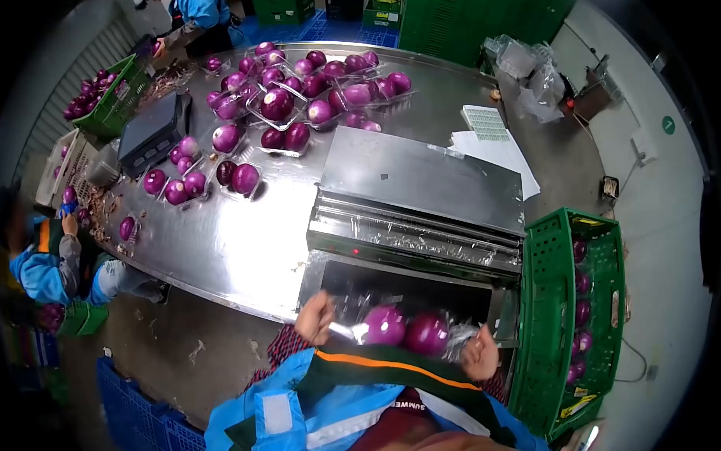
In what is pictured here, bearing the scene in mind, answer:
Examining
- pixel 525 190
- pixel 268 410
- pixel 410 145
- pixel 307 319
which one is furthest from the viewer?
pixel 525 190

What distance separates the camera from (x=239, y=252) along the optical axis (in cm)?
62.6

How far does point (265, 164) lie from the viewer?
71.9 centimetres

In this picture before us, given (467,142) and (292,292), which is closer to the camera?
(292,292)

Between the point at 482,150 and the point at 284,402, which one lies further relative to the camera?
the point at 482,150

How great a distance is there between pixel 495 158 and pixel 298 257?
28.60 inches

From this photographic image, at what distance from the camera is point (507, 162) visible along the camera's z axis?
727mm

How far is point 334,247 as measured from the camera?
0.50 metres

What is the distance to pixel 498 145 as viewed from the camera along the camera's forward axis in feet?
2.49

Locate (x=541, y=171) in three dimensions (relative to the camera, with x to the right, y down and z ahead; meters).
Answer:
(0.719, -0.217, 0.733)

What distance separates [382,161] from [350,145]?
0.275 feet

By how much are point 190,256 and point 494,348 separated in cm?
86.0

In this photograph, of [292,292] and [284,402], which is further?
[292,292]

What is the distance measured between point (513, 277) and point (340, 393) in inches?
18.50

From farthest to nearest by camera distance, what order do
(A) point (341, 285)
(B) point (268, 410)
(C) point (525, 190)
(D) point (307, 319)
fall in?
(C) point (525, 190) > (A) point (341, 285) > (D) point (307, 319) > (B) point (268, 410)

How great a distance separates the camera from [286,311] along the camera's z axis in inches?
22.64

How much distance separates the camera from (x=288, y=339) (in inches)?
13.44

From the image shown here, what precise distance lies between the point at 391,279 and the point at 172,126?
94.7 centimetres

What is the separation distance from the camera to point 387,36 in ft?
7.12

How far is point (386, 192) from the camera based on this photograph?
499 mm

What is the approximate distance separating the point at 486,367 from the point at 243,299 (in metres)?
0.61

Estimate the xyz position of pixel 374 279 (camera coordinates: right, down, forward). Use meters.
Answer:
(0.030, 0.112, 0.494)

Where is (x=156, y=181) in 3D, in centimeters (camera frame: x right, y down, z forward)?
(-77.0, -17.4, 64.9)
